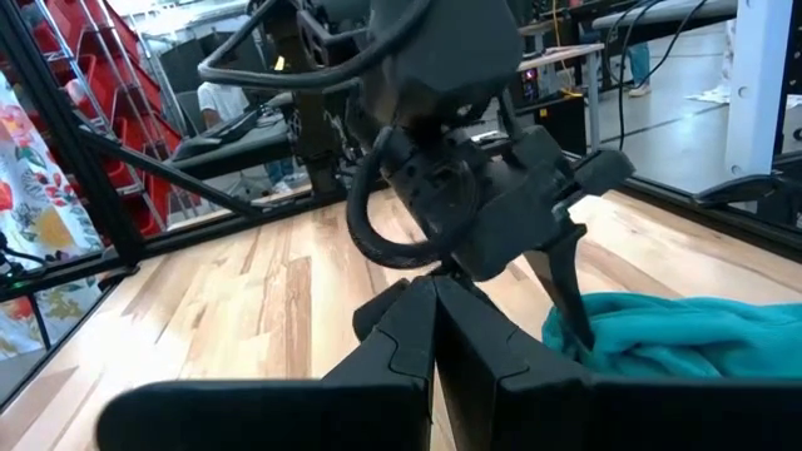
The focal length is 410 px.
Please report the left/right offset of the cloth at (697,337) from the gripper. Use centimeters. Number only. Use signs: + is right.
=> 17.0
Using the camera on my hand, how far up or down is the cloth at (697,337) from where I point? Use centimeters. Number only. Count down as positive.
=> 9.2
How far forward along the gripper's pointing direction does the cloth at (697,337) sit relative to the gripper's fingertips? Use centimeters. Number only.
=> 10.8
